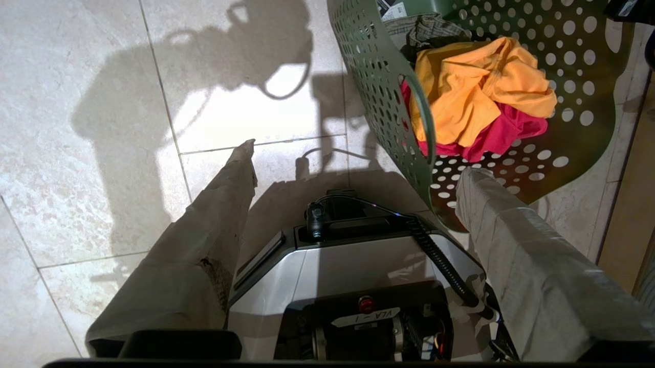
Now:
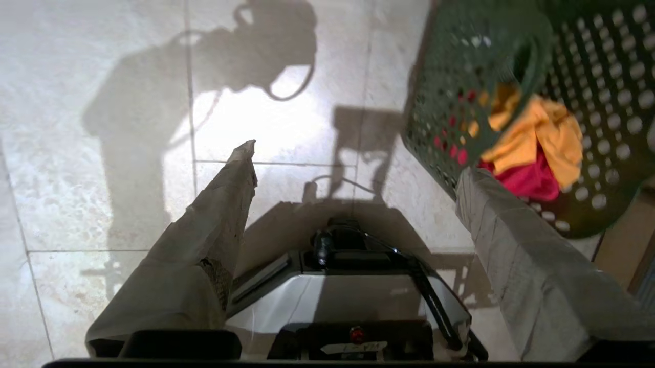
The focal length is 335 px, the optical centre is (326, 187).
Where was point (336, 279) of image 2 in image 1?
[334, 250]
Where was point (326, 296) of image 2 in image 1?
[325, 269]
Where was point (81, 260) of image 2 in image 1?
[90, 269]
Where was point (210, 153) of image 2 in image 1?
[194, 144]
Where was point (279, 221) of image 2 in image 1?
[276, 203]
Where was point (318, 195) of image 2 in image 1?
[311, 170]
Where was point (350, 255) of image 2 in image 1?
[345, 224]
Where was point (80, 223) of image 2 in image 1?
[81, 233]
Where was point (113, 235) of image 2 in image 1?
[116, 240]
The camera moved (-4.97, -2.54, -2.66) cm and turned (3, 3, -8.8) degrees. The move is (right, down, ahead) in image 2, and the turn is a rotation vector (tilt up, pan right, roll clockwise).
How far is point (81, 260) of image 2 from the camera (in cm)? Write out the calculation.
Same point in image 1: (90, 269)
Lens distortion: small
Without the rotation = (90, 269) rotated by (-3, -3, 8.8) degrees = (48, 251)
Disparity in x = 48 - 81 = -33 px
Pixels from centre = 48 - 326 = -278 px
Depth = (focal length × move right - pixels from centre × move ahead) / disparity = (335 × (-4.97) - (-278) × (-2.66)) / (-33) = (-1664.95 - 739.48) / (-33) = -2404.43 / (-33) = 72.9 cm
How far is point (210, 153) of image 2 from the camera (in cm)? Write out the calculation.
Same point in image 1: (194, 144)
Lens distortion: small
Without the rotation = (194, 144) rotated by (-3, -3, 8.8) degrees = (181, 140)
Disparity in x = 181 - 210 = -29 px
Pixels from centre = 181 - 326 = -145 px
Depth = (focal length × move right - pixels from centre × move ahead) / disparity = (335 × (-4.97) - (-145) × (-2.66)) / (-29) = (-1664.95 - 385.7) / (-29) = -2050.65 / (-29) = 70.7 cm
